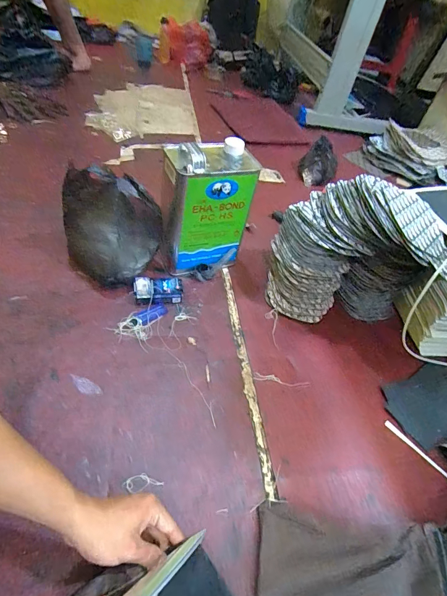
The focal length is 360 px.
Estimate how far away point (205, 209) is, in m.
0.674
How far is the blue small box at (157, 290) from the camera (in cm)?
71.3
